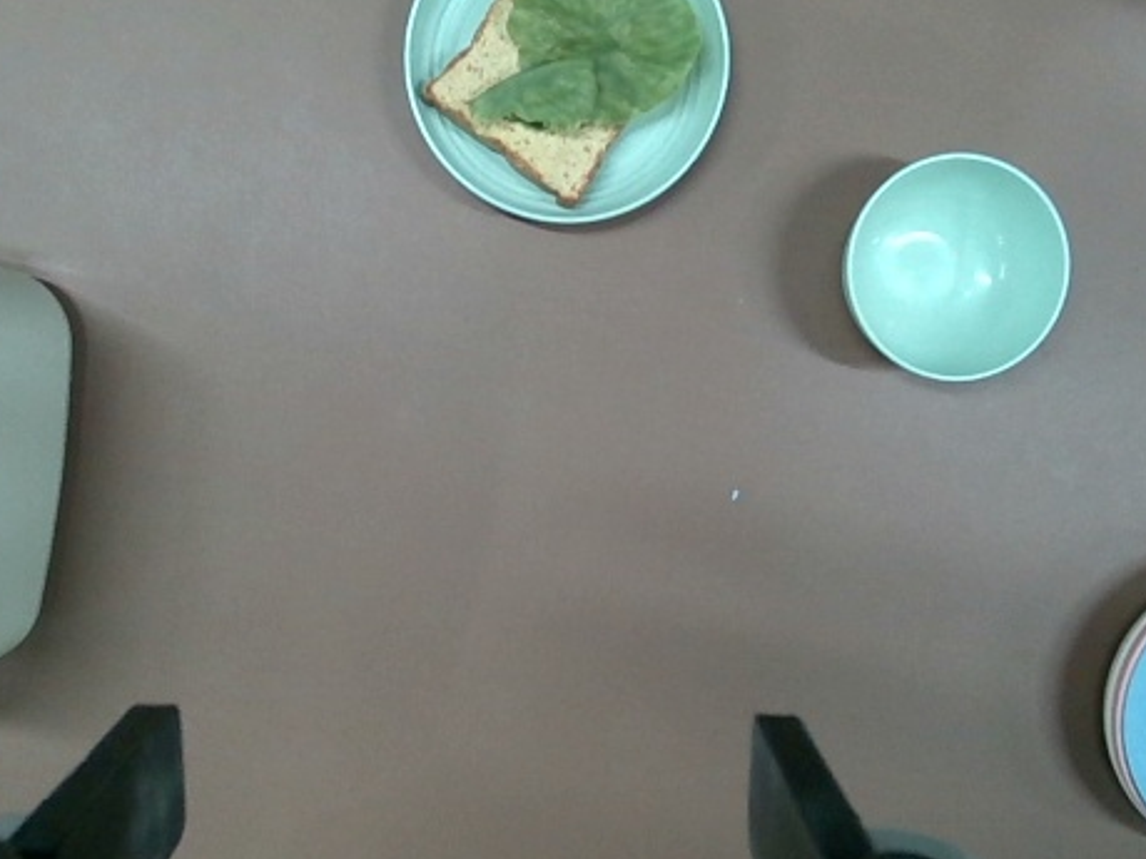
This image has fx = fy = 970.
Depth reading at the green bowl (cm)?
The depth is 61.2cm.
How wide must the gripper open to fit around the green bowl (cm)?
I'd put it at 13.4cm.
